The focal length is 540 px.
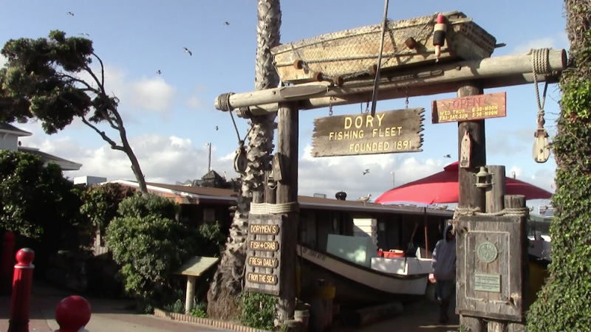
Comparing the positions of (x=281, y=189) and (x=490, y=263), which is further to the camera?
(x=281, y=189)

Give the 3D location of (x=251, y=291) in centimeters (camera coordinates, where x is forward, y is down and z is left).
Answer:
(729, 170, 60)

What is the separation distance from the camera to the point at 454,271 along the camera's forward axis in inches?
347

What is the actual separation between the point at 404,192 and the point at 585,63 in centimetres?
306

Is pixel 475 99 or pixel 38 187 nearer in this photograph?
pixel 475 99

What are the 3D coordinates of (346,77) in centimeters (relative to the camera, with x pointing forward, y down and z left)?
(645, -107, -61)

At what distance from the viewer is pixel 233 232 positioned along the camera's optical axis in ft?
31.9

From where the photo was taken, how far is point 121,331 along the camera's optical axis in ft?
27.8

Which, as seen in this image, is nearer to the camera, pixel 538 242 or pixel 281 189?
pixel 281 189

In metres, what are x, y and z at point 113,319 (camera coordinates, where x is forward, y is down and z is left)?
(9.56, 2.74, 3.24)

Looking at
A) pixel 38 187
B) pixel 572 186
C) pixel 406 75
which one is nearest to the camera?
pixel 572 186

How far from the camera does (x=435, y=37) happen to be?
5.50 m

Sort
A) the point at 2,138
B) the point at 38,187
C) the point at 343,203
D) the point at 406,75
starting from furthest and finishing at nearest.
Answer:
the point at 2,138 > the point at 343,203 > the point at 38,187 > the point at 406,75

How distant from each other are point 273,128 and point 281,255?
11.0 ft

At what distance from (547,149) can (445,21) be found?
1642 millimetres

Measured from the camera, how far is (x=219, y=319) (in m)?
8.81

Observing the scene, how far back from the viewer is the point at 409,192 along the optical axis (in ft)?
23.9

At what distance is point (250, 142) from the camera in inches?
385

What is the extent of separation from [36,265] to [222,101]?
10.5m

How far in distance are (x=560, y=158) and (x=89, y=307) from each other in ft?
13.7

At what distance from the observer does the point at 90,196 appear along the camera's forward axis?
13500mm

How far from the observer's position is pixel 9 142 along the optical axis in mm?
22328

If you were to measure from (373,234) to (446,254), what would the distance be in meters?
7.81
